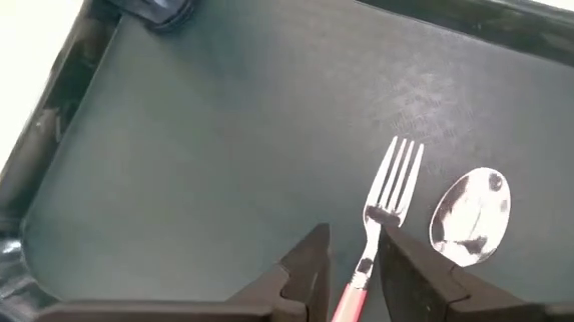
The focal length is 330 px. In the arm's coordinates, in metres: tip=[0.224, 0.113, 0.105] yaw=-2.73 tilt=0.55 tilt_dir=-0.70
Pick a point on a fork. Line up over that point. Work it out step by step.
Fork: pixel (386, 204)
Where the gripper would land: (382, 230)
Gap right in the picture ≈ 0.003 m
Gap up in the picture ≈ 0.017 m
Picture right, in the arm's axes = (cos(yaw), sin(yaw)) = (cos(-2.73), sin(-2.73)) = (-0.916, -0.400)
Picture up, in the arm's axes = (-sin(yaw), cos(yaw)) = (0.400, -0.916)
Move = gap right × picture right + gap up × picture up = 0.003 × (-0.916, -0.400) + 0.017 × (0.400, -0.916) = (0.004, -0.017) m
Target = tip + move = (0.224, 0.113) + (0.004, -0.017) = (0.228, 0.096) m
Distance to move = √(0.004² + (-0.017)²) = 0.017 m
Lined up before the move (within 0.02 m)? 0.017 < 0.02, so yes
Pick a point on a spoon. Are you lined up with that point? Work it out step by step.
Spoon: pixel (471, 214)
Where the gripper would land: (382, 230)
Gap right in the picture ≈ 0.056 m
Gap up in the picture ≈ 0.011 m
Picture right, in the arm's axes = (cos(yaw), sin(yaw)) = (cos(-2.73), sin(-2.73)) = (-0.916, -0.400)
Picture up, in the arm's axes = (-sin(yaw), cos(yaw)) = (0.400, -0.916)
Move = gap right × picture right + gap up × picture up = 0.056 × (-0.916, -0.400) + 0.011 × (0.400, -0.916) = (-0.047, -0.032) m
Target = tip + move = (0.224, 0.113) + (-0.047, -0.032) = (0.177, 0.081) m
Distance to move = √((-0.047)² + (-0.032)²) = 0.057 m
Lined up (within 0.02 m)? 0.057 ≥ 0.02, so no
